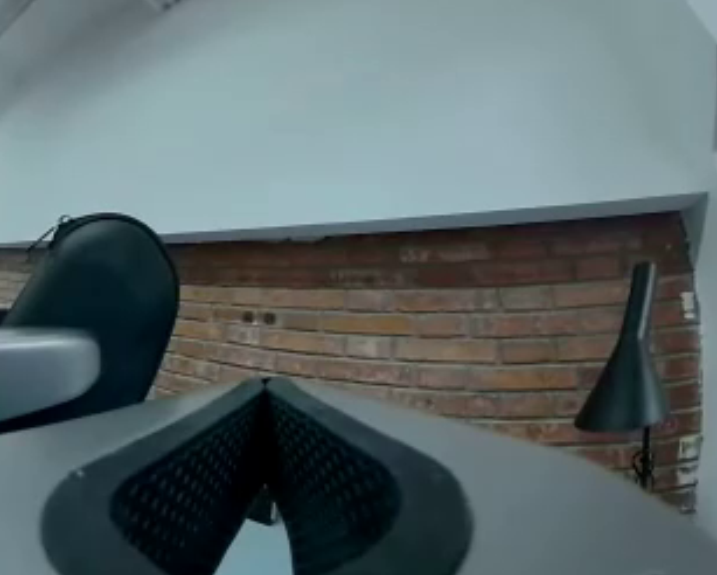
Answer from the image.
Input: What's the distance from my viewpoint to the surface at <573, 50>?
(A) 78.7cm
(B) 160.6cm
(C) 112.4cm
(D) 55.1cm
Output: A
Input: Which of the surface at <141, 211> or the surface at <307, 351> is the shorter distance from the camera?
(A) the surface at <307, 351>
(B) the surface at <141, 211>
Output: A
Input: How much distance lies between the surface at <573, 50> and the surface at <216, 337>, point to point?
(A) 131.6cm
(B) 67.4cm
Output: A
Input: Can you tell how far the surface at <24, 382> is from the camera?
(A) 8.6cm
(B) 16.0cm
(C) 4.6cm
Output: A
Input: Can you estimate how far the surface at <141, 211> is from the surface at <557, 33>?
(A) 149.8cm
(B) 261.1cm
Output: A
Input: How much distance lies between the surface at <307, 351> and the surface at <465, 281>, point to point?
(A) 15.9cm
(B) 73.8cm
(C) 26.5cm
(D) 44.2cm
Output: D
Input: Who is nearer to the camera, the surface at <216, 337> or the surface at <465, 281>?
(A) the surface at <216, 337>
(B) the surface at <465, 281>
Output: B
